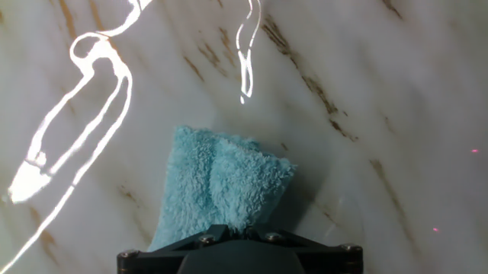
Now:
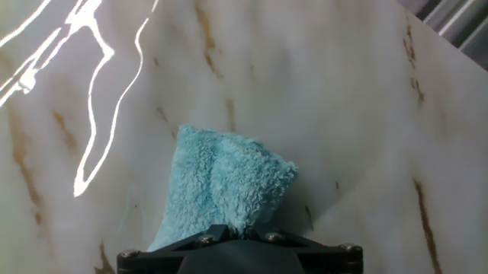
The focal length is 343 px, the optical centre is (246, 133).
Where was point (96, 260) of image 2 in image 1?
out of view
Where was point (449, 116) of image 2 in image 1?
out of view
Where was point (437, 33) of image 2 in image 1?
out of view
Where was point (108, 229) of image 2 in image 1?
out of view
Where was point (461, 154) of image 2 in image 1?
out of view
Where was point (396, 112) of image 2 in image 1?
out of view
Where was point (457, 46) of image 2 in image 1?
out of view
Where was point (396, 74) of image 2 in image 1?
out of view
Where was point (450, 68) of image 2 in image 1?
out of view
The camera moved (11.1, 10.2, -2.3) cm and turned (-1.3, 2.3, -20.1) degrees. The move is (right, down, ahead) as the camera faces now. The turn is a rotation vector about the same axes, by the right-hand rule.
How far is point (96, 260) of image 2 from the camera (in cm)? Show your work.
In image 1: out of view, so can't triangulate
Depth by eye ≈ 29.8 cm
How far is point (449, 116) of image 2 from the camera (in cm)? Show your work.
In image 1: out of view, so can't triangulate
Depth by eye ≈ 30.3 cm
